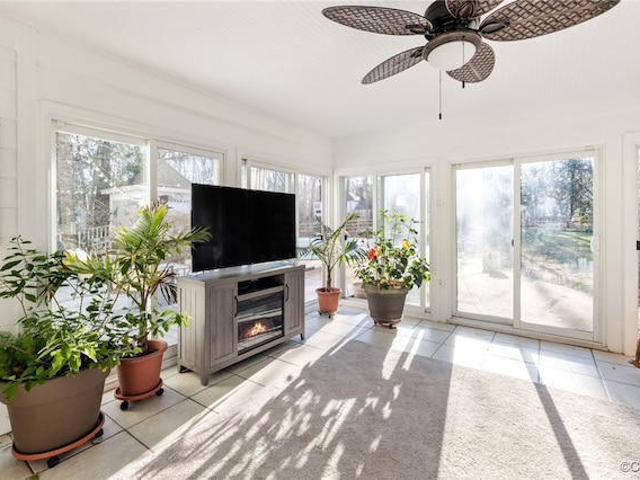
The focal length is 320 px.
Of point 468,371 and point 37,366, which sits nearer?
point 37,366

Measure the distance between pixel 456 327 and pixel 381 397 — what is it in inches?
77.0

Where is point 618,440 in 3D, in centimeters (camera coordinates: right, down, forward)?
(176, 118, 182)

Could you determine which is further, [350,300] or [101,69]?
[350,300]

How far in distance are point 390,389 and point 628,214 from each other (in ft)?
9.36

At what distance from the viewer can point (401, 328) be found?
3.85m

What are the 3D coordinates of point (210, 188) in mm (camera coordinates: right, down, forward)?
(-947, -444, 2772)

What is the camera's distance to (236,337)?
2769 millimetres

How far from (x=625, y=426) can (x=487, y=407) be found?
0.79 m

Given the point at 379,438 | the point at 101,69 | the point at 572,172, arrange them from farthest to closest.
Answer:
1. the point at 572,172
2. the point at 101,69
3. the point at 379,438

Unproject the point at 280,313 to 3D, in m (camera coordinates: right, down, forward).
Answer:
(-0.41, 0.76, 3.27)

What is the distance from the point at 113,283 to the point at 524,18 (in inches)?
111

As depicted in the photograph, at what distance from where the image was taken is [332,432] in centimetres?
196

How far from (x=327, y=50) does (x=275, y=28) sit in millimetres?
431

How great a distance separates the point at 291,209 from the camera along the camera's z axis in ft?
11.7

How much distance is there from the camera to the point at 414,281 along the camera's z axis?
12.6 ft

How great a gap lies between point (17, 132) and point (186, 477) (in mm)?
2345

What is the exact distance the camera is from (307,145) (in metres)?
4.46

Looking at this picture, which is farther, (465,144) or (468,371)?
(465,144)

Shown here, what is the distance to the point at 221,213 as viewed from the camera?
9.34 ft

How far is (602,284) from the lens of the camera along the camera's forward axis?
3169mm

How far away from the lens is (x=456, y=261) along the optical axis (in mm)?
4050

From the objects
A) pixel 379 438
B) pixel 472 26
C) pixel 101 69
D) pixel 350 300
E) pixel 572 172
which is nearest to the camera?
pixel 472 26
